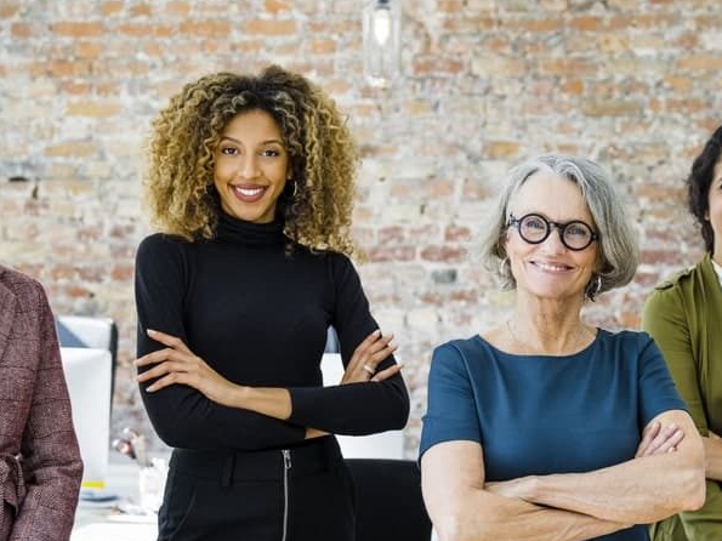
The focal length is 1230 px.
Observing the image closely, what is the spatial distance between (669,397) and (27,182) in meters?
3.99

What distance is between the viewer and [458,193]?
5171mm

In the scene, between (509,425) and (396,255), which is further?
(396,255)

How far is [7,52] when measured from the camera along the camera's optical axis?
5538 mm

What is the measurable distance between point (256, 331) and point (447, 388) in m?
0.57

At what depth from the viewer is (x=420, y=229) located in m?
5.21

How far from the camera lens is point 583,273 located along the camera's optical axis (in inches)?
86.0

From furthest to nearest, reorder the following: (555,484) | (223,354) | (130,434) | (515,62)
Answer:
(515,62)
(130,434)
(223,354)
(555,484)

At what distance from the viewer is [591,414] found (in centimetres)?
211

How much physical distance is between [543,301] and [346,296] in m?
0.63

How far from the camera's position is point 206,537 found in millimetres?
2456

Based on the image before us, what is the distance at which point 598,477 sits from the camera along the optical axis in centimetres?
200

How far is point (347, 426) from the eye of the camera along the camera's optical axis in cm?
254

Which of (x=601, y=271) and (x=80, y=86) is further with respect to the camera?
(x=80, y=86)

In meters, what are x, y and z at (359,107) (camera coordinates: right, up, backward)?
(0.00, 0.69, -5.23)

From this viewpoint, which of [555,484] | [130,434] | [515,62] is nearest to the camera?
[555,484]

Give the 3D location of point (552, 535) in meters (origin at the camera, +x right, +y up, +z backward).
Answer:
(0.31, -0.44, -2.01)

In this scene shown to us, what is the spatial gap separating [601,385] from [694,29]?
10.5ft

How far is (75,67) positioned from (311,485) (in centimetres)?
340

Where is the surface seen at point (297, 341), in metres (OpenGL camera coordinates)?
(-0.13, -0.15, -2.59)

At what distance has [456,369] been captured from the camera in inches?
84.6

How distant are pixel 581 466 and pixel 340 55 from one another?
3454 millimetres

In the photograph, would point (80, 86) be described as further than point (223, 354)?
Yes
